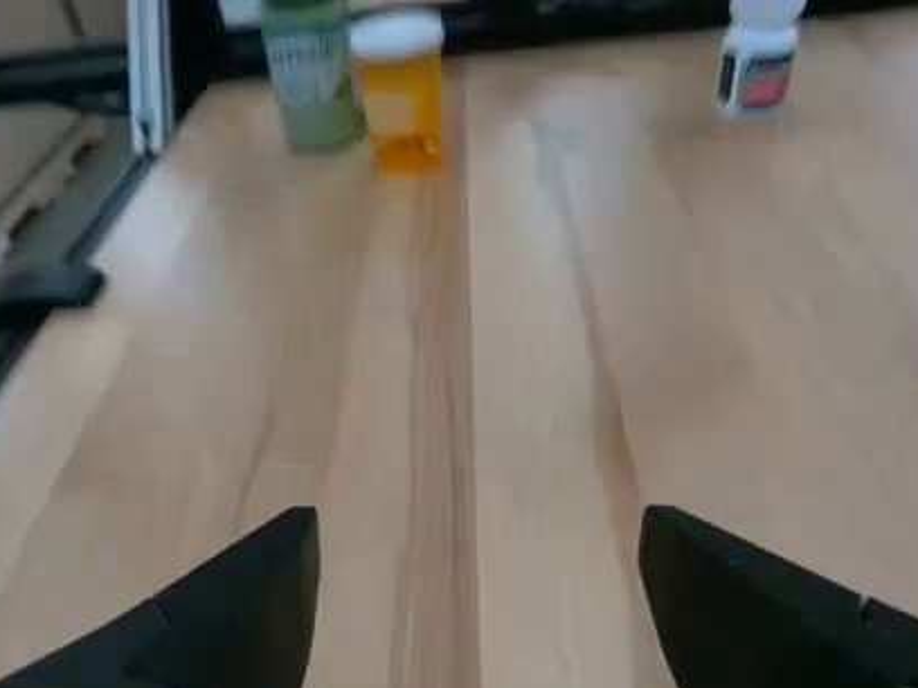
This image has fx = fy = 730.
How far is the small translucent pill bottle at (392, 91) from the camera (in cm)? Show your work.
Physical size ≈ 4.0 cm
Edges: (362, 92), (443, 91)
Size in pixels = √((443 - 362)² + (92 - 91)²) = 81 px
Depth = focal length × physical size / size in pixels = 730 × 4.0 / 81 = 36.0 cm
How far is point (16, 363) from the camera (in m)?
0.294
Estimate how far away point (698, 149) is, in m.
0.356
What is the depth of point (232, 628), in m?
0.069
